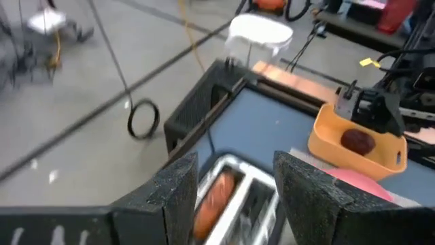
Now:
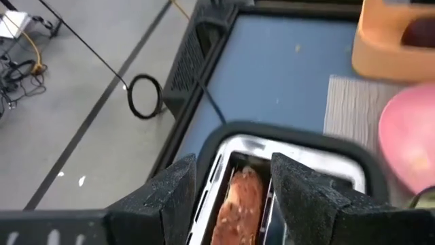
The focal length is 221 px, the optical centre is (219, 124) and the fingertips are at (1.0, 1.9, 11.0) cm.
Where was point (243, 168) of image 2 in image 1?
[228, 174]
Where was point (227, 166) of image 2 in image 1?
[220, 170]
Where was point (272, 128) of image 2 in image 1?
[252, 158]
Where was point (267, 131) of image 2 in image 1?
[249, 158]
